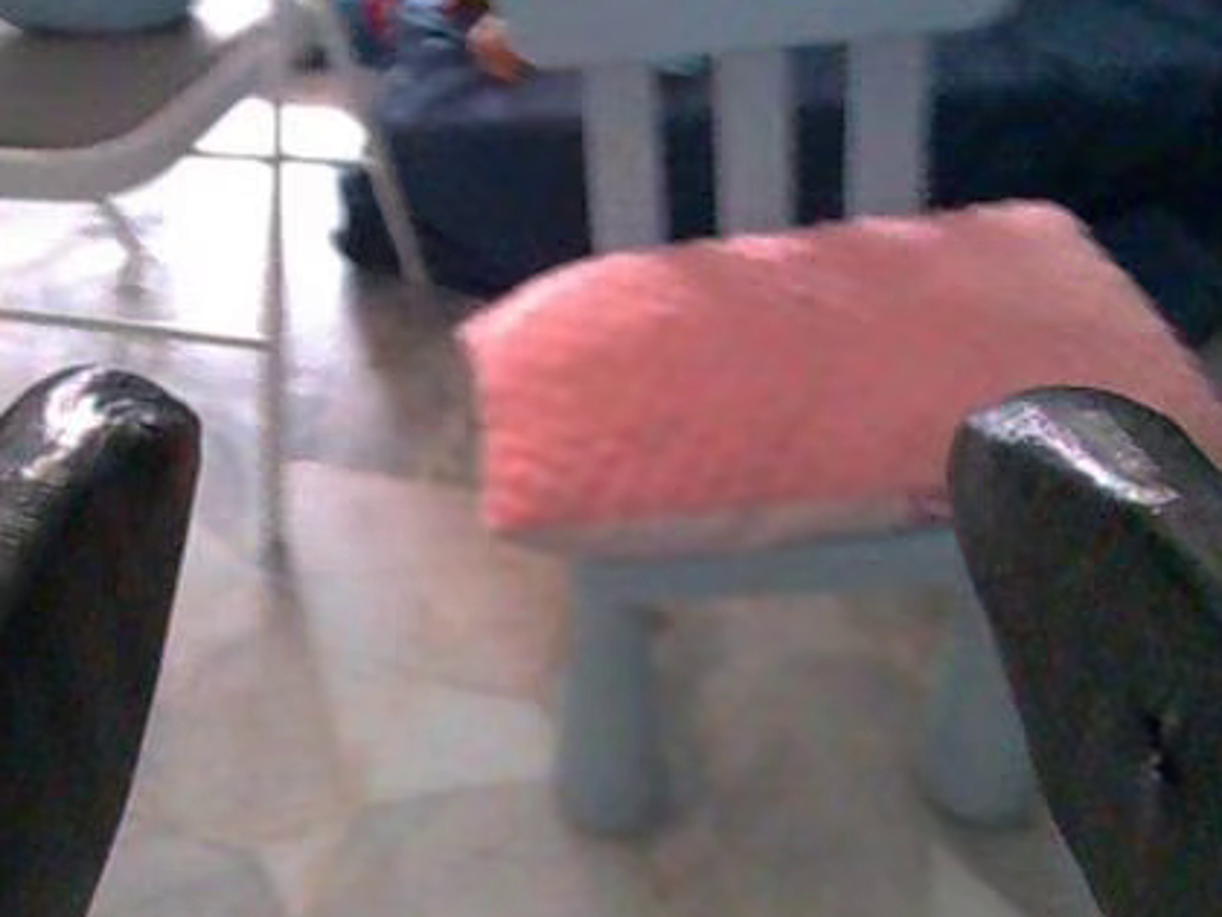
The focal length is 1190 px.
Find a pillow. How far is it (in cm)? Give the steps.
Pixel: (731, 394)
Edges: (484, 428), (1170, 333)
Apparent size = sqrt((1170 - 484)**2 + (428 - 333)**2) = 693 px
Actual size ~ 39.9 cm
Depth = focal length * actual size / apparent size = 1190 * 39.9 / 693 = 68.5 cm
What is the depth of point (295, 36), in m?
1.050
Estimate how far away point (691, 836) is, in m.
0.856
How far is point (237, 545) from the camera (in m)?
1.107
